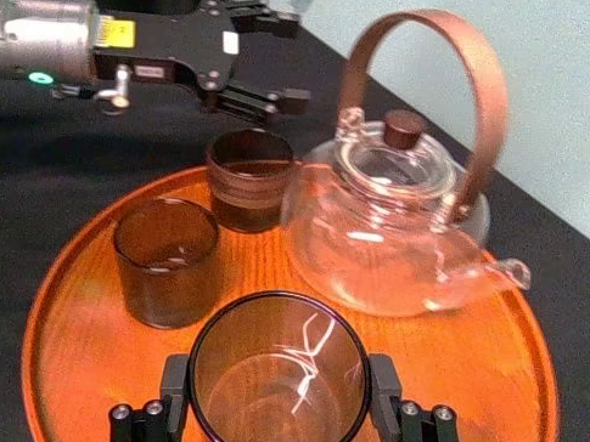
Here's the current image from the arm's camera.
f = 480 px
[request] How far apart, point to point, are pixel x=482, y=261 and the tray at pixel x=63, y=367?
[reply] 11.9 inches or so.
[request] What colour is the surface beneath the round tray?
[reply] The surface beneath the tray is black.
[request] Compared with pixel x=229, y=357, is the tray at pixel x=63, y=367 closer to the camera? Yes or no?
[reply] No
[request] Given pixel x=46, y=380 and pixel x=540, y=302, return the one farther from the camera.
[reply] pixel x=540, y=302
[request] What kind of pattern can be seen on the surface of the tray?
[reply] The tray has a wood-grain pattern.
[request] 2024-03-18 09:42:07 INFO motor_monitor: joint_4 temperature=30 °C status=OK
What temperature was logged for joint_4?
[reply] The logged temperature for joint_4 was 30 °C.
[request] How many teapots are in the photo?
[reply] One teapot
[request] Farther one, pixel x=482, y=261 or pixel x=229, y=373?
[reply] That would be pixel x=482, y=261.
